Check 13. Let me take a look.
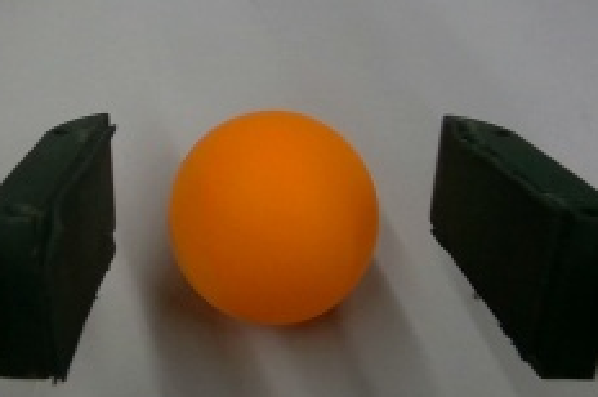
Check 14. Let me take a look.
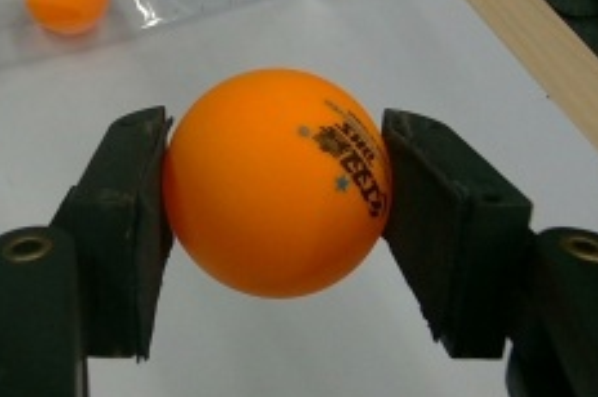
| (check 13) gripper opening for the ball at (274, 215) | 38 millimetres |
